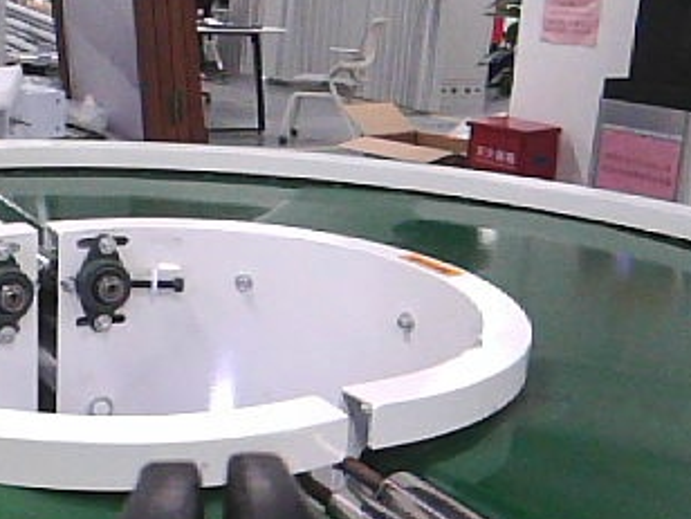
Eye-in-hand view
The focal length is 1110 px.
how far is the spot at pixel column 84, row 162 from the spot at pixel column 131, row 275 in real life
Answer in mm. Straight line: 564 mm.
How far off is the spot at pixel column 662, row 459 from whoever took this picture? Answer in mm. Maybe 812 mm.
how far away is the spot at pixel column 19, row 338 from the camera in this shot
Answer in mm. The depth is 1120 mm.
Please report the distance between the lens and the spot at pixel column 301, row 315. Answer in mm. 1185 mm from the camera.
